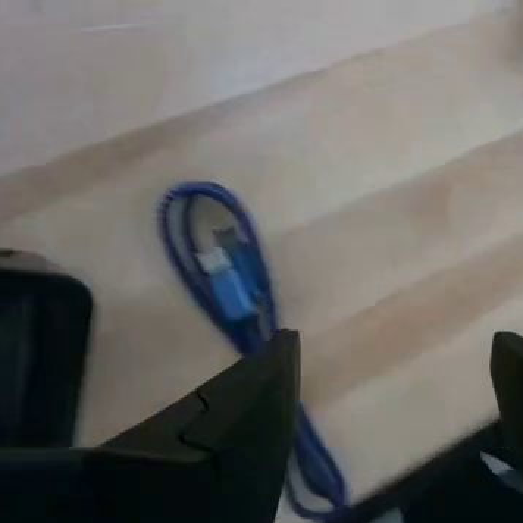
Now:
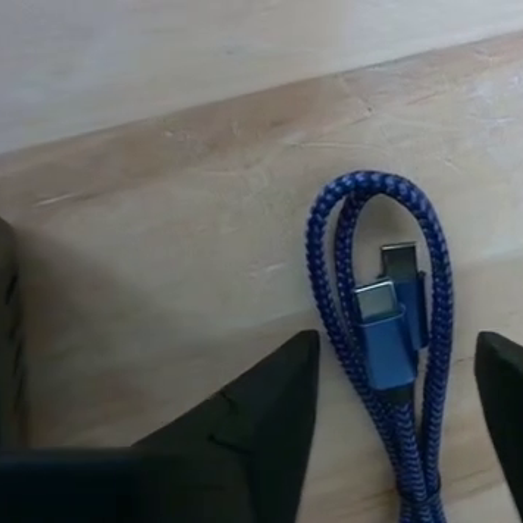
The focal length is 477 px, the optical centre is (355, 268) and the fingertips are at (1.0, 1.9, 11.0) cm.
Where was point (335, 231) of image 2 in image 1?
[181, 223]
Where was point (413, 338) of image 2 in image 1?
[249, 285]
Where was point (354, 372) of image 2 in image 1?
[212, 310]
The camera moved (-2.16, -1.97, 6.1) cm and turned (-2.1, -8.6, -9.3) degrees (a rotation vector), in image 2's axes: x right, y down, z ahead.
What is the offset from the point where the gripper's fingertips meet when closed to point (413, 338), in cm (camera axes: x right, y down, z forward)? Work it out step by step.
Match in image 1: (249, 285)
Lens distortion: small
Without the rotation = (249, 285) rotated by (2.1, 8.6, 9.3) degrees = (322, 256)
Parallax in x = 322 - 413 = -91 px
Pixels from centre = 322 - 355 = -33 px
Depth = (focal length * move right - pixels from centre * move ahead) / parallax = (477 * (-2.16) - (-33) * 6.1) / (-91) = (-1030.32 - (-201.3)) / (-91) = -829.02 / (-91) = 9.1 cm
Right of the camera = (x - centre x) * depth / focal length = (413 - 355) * 9.1 / 477 = 1.1 cm
Down from the camera = (y - centre y) * depth / focal length = (338 - 268) * 9.1 / 477 = 1.3 cm
From the fingertips = (right, down, depth) - fingertips = (1.1, 1.3, 9.1) - (1.0, 1.9, 11.0) = (0.1, -0.6, -1.9) cm
Between the fingers? maybe
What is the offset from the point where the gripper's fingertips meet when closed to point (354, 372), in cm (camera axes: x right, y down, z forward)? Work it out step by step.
Match in image 1: (212, 310)
Lens distortion: small
Without the rotation = (212, 310) rotated by (2.1, 8.6, 9.3) degrees = (284, 274)
Parallax in y = 274 - 372 = -98 px
Pixels from centre = 274 - 268 = 6 px
Depth = (focal length * move down - pixels from centre * move ahead) / parallax = (477 * (-1.97) - 6 * 6.1) / (-98) = (-939.69 - 36.6) / (-98) = -976.29 / (-98) = 10.0 cm
Right of the camera = (x - centre x) * depth / focal length = (354 - 355) * 10.0 / 477 = 0.0 cm
Down from the camera = (y - centre y) * depth / focal length = (372 - 268) * 10.0 / 477 = 2.2 cm
From the fingertips = (right, down, depth) - fingertips = (0.0, 2.2, 10.0) - (1.0, 1.9, 11.0) = (-1.0, 0.3, -1.0) cm
Between the fingers? yes
